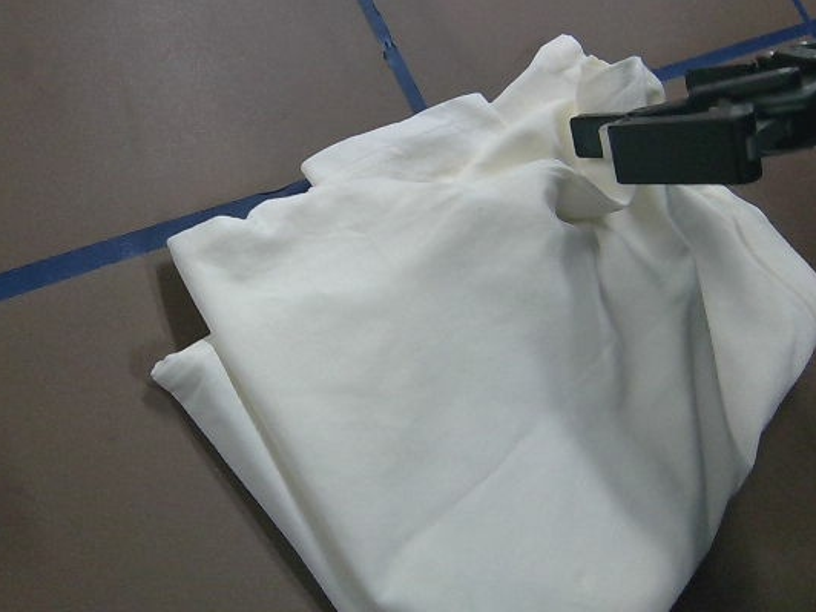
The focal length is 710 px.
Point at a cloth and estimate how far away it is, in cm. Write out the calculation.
Pixel: (493, 370)
Endpoints: (339, 144), (687, 579)
Apparent size = √((687 - 339)² + (579 - 144)²) = 557 px
Actual size ≈ 25.5 cm
Depth = focal length × actual size / apparent size = 710 × 25.5 / 557 = 32.5 cm
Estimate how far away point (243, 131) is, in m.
0.322
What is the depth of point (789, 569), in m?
0.380
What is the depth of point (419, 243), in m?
0.318
